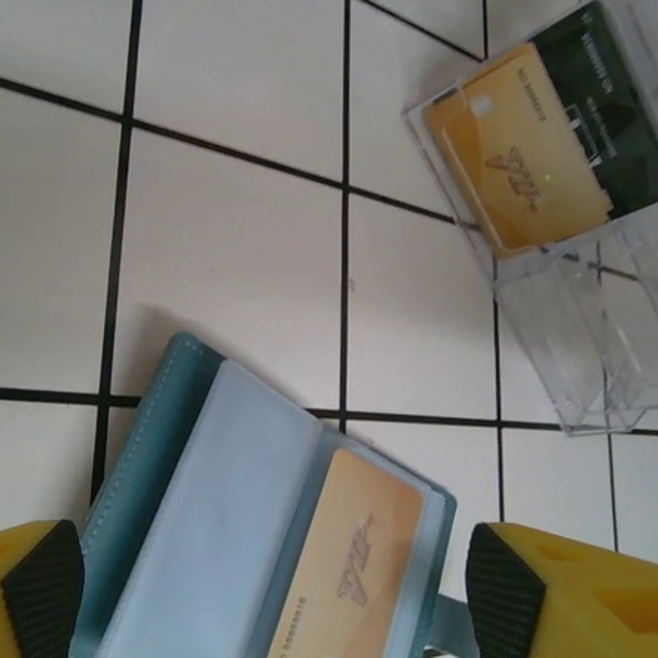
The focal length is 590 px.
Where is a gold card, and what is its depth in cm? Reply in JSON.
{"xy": [508, 141], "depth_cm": 27.3}
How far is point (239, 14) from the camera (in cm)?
24.2
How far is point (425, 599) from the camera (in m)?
0.243
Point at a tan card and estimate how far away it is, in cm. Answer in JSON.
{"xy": [336, 620], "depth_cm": 21.5}
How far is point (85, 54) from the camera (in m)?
0.205
